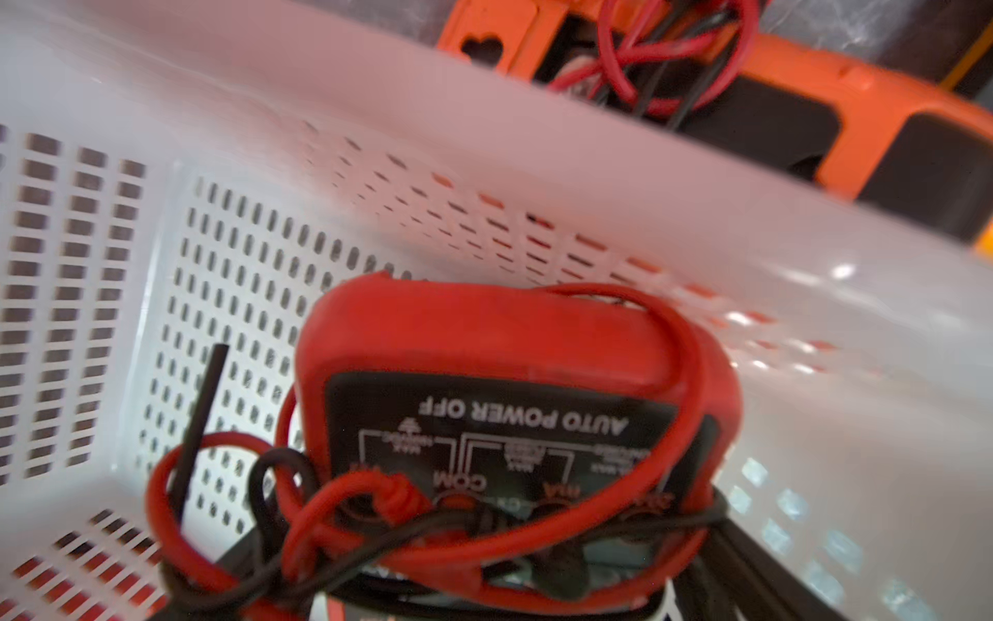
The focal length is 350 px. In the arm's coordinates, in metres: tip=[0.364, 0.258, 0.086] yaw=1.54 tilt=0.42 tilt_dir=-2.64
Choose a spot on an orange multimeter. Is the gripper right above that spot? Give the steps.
Orange multimeter: at (863, 130)
Where the gripper would land: (493, 502)
Error right in the image ~ 0.088 m
Error up in the image ~ 0.092 m
Image right, in the arm's axes = (cos(yaw), sin(yaw)) = (cos(1.54), sin(1.54)) = (0.031, 1.000)
Image up, in the arm's axes = (-sin(yaw), cos(yaw)) = (-1.000, 0.031)
Move = error right * image right + error up * image up = 0.088 * (0.031, 1.000) + 0.092 * (-1.000, 0.031) = (-0.089, 0.091) m
New position = tip + move = (0.364, 0.258) + (-0.089, 0.091) = (0.275, 0.349) m
Length of the move = sqrt((-0.089)**2 + 0.091**2) = 0.127 m
Lined up (within 0.02 m)? 0.127 >= 0.02, so no
